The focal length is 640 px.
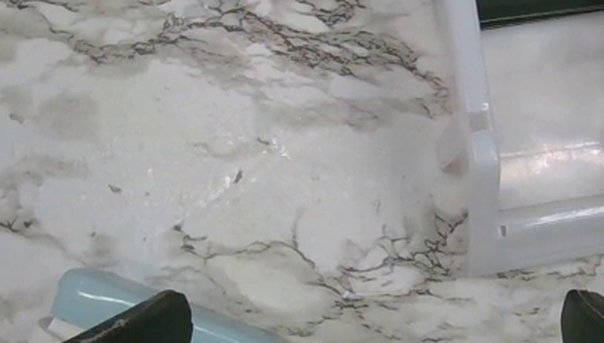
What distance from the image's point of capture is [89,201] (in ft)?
1.011

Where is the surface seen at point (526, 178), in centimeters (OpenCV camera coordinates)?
(10.5, 0.3, 28.9)

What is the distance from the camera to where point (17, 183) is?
1.023 ft

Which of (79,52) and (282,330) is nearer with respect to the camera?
(282,330)

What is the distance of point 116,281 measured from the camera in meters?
0.287

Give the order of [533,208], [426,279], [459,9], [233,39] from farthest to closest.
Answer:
1. [233,39]
2. [426,279]
3. [533,208]
4. [459,9]

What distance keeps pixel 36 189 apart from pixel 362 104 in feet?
0.497

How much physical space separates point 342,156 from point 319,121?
0.019 m

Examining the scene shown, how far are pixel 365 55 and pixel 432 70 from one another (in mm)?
32

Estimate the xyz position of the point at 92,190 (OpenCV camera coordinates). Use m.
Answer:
(-0.092, 0.009, 0.309)

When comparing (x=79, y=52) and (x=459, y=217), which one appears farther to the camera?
(x=79, y=52)

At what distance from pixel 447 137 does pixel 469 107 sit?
7.8cm

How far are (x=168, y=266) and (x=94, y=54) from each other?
10.2 cm

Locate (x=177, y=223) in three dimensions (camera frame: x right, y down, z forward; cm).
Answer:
(-5.5, 2.4, 30.3)

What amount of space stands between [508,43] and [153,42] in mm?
164

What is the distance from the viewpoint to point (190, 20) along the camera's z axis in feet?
1.030

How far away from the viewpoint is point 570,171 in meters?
0.288

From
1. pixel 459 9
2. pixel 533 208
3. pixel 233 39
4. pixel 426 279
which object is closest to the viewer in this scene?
pixel 459 9

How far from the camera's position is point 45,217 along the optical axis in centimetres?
30.9

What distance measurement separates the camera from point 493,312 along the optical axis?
285 mm

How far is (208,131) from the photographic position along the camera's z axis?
307 mm

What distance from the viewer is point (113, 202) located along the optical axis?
30.7 cm
